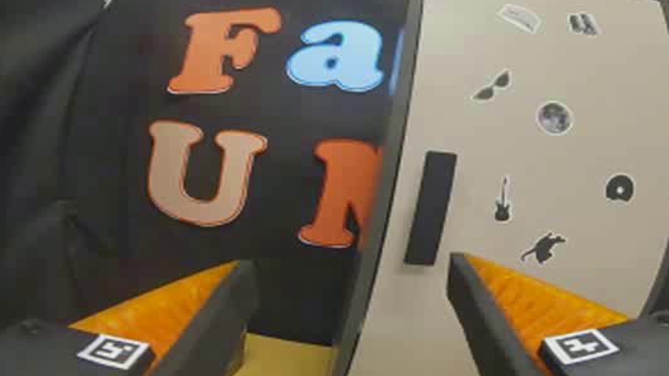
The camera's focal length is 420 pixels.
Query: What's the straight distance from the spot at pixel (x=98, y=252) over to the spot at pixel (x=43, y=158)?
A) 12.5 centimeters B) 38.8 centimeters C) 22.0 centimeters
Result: B
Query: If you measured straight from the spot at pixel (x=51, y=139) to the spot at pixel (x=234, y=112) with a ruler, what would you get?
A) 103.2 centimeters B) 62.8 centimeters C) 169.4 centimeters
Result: B
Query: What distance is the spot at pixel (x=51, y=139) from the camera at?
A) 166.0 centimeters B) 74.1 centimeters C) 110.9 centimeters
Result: C
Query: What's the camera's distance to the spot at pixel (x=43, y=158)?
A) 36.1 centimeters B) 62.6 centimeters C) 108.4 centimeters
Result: C
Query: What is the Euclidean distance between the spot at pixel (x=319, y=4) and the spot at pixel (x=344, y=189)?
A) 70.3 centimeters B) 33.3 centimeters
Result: A
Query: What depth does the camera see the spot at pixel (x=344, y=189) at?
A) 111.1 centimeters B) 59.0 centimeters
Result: A
